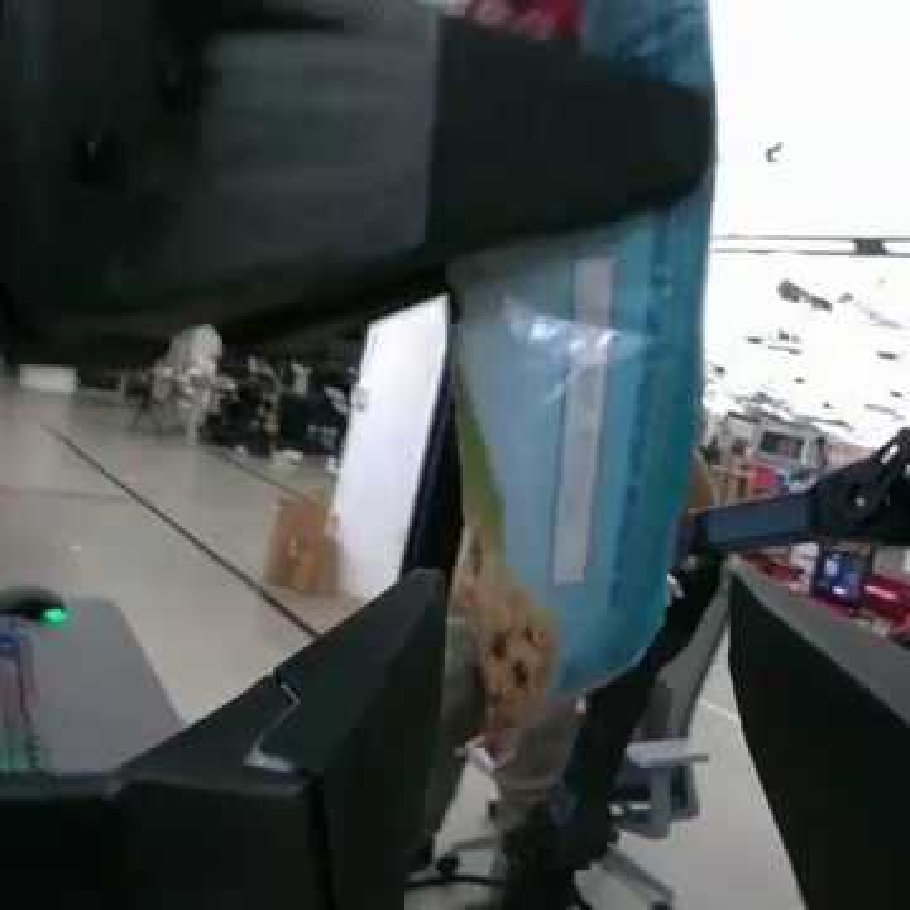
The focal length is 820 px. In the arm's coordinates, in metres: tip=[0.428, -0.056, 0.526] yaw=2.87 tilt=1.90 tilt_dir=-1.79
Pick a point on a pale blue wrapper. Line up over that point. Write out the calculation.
Pale blue wrapper: at (580, 380)
Where the gripper would land: (588, 605)
Gap right in the image ≈ -0.006 m
Gap up in the image ≈ -0.002 m
Image right, in the arm's axes = (cos(yaw), sin(yaw)) = (cos(2.87), sin(2.87)) = (-0.963, 0.268)
Image up, in the arm's axes = (-sin(yaw), cos(yaw)) = (-0.268, -0.963)
Move = gap right * image right + gap up * image up = -0.006 * (-0.963, 0.268) + (-0.002) * (-0.268, -0.963) = (0.006, 0.000) m
Goal = tip + move = (0.428, -0.056) + (0.006, 0.000) = (0.434, -0.056) m
Distance to move = sqrt(0.006^2 + 0.000^2) = 0.006 m
Lined up before the move (within 0.02 m)? 0.006 < 0.02, so yes
